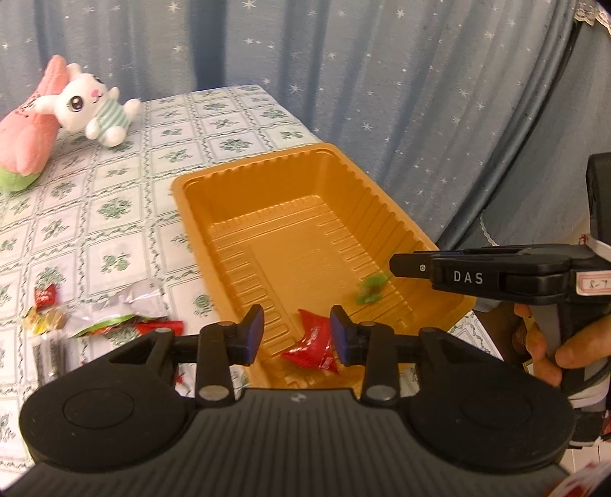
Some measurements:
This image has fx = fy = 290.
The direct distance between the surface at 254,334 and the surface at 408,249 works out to 8.8 inches.
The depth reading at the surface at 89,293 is 9.9 inches.
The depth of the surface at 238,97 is 22.7 inches.
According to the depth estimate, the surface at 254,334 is 4.4 inches from the camera.
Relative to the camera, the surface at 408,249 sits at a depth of 11.3 inches.
